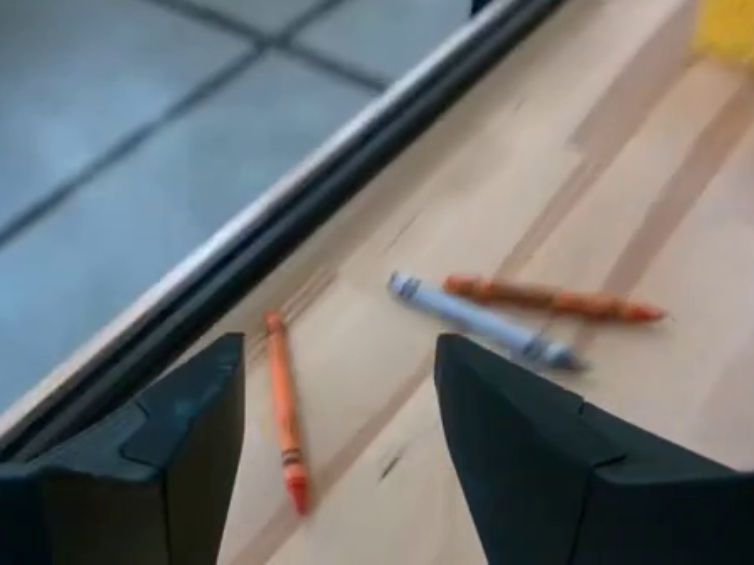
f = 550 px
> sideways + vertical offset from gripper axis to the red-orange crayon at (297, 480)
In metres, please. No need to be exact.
left 0.01 / down 0.10
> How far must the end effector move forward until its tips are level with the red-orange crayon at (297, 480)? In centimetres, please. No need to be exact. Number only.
7
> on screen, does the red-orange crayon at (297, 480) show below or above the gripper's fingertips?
below
